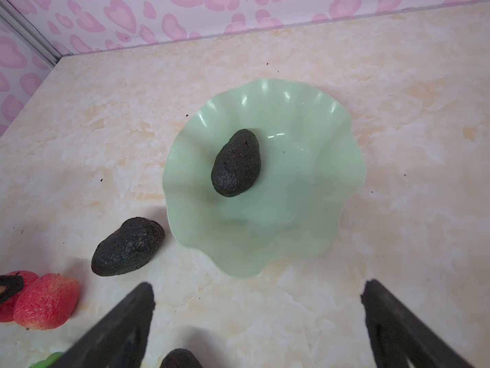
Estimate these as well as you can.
<question>At a 2 centimetres opening, is the avocado seen at <236, 167> too wide for the gripper fingers?</question>
<answer>yes</answer>
<question>Please state how far the pale green fruit bowl seen at <277, 220> has to travel left/right, up/down and forward/back, in directions relative to the camera, to get to the avocado seen at <236, 167>.</question>
<answer>left by 4.9 centimetres; up by 5.9 centimetres; back by 0.2 centimetres</answer>
